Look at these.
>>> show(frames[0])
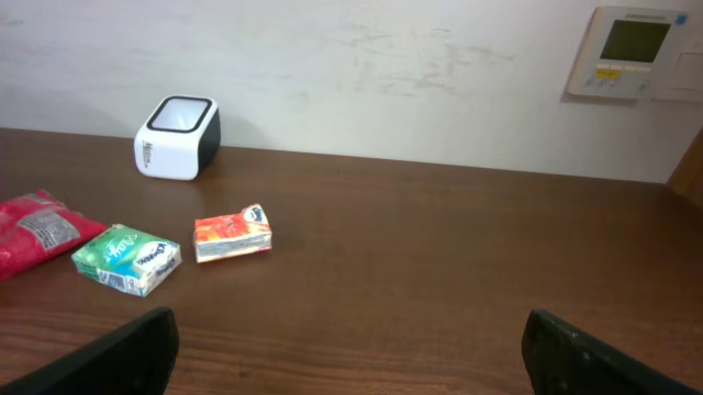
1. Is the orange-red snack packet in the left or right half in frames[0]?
Left.
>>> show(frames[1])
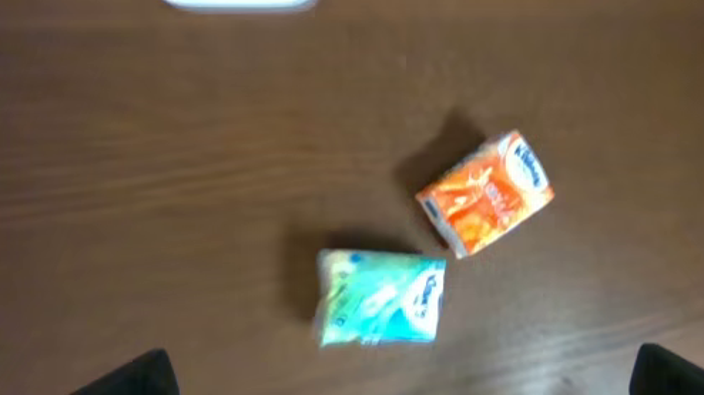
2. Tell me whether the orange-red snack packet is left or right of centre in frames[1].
Right.
